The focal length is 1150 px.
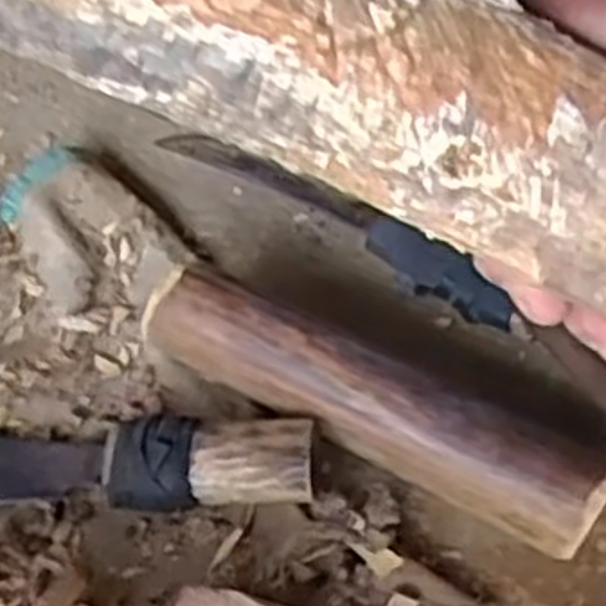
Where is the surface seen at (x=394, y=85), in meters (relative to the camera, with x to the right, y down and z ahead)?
(0.020, -0.047, 0.255)

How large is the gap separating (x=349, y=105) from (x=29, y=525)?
0.413 m

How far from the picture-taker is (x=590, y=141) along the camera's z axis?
270mm

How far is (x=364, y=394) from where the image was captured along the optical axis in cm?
60.8

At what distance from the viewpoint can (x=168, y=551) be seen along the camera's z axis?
0.603 meters

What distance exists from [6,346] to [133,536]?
0.497 feet

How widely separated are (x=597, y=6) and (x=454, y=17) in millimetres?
61

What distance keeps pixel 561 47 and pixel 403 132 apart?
0.157ft

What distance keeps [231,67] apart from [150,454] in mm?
374

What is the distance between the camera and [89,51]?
0.827ft

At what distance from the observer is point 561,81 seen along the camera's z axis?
0.891 feet

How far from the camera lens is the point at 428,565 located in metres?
0.606

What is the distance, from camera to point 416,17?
0.255 m

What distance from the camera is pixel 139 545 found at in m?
0.604

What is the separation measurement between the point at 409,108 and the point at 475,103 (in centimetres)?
1.5

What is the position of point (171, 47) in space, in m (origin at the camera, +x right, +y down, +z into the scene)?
(-0.028, -0.054, 0.248)

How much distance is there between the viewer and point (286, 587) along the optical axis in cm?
58.7

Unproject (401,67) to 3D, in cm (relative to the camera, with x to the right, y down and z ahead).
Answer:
(2.2, -5.1, 25.4)
